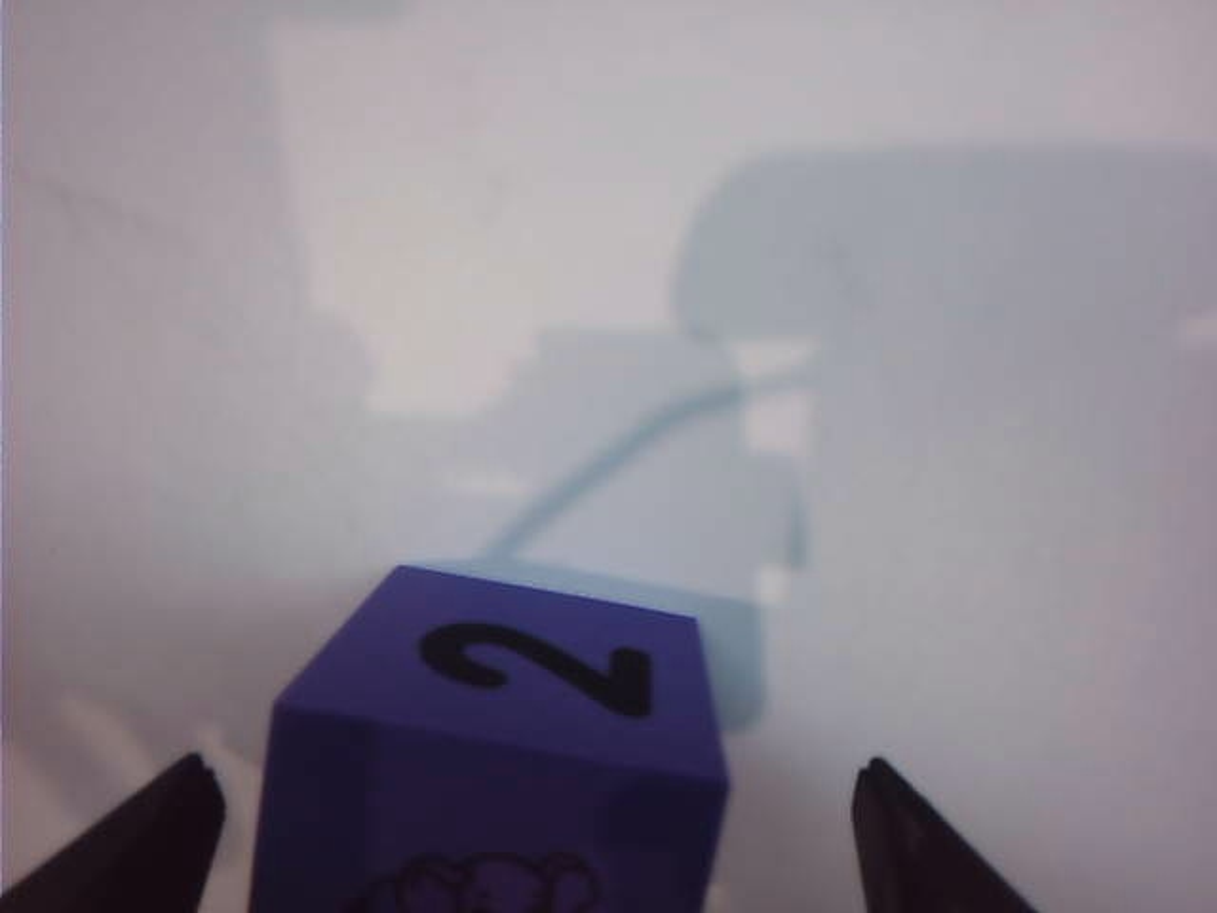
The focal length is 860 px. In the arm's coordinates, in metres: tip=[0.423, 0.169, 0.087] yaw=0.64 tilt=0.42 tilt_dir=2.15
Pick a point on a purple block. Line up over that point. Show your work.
Purple block: at (497, 761)
Where the gripper would land: (538, 790)
Gap right in the image ≈ -0.004 m
Gap up in the image ≈ 0.004 m
Image right, in the arm's axes = (cos(yaw), sin(yaw)) = (cos(0.64), sin(0.64)) = (0.802, 0.597)
Image up, in the arm's axes = (-sin(yaw), cos(yaw)) = (-0.597, 0.802)
Move = gap right × image right + gap up × image up = -0.004 × (0.802, 0.597) + 0.004 × (-0.597, 0.802) = (-0.006, 0.001) m
Goal = tip + move = (0.423, 0.169) + (-0.006, 0.001) = (0.417, 0.170) m
Distance to move = √((-0.006)² + 0.001²) = 0.006 m
Lined up to begin with (within 0.02 m)? 0.006 < 0.02, so yes
